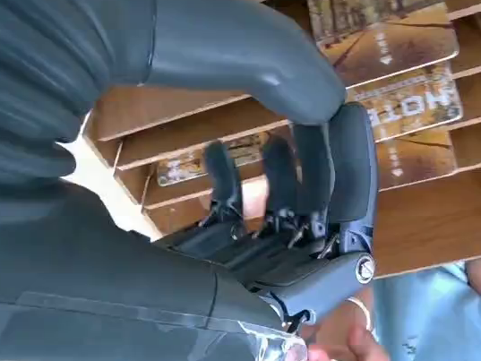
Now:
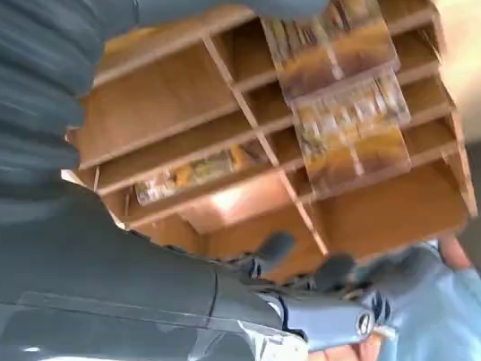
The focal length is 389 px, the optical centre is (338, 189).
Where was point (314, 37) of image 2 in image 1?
[364, 18]
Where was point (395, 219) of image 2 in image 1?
[429, 234]
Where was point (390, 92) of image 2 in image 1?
[442, 89]
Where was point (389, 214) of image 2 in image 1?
[423, 227]
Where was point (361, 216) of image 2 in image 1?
[392, 225]
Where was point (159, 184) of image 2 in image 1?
[181, 167]
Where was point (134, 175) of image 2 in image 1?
[156, 154]
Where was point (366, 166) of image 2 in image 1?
[406, 171]
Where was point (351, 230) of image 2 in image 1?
[380, 240]
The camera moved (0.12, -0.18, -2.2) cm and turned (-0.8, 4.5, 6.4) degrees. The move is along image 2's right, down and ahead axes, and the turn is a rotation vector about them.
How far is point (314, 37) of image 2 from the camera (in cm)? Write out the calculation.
Same point in image 1: (364, 18)
Lens distortion: small
With the camera's turn undone = (364, 18) rotated by (0.8, -4.5, -6.4) degrees = (314, 11)
Parallax in y = 11 - 37 = -26 px
Pixels from centre = 11 - 189 = -178 px
Depth = (focal length * move down - pixels from centre * move ahead) / parallax = (389 * (-0.18) - (-178) * (-2.2)) / (-26) = (-70.02 - 391.6) / (-26) = -461.62 / (-26) = 17.8 cm
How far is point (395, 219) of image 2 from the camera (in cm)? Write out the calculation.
Same point in image 1: (429, 234)
Lens distortion: small
With the camera's turn undone = (429, 234) rotated by (0.8, -4.5, -6.4) degrees = (401, 219)
Parallax in x = 401 - 395 = 6 px, too small to triangulate
Depth ≈ 27.1 cm
